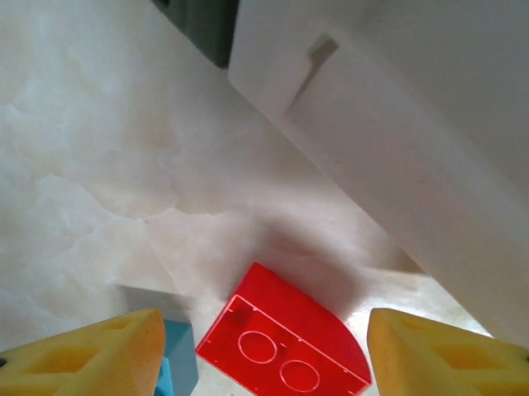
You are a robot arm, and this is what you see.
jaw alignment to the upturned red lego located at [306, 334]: 1.2 cm right; 0.8 cm down.
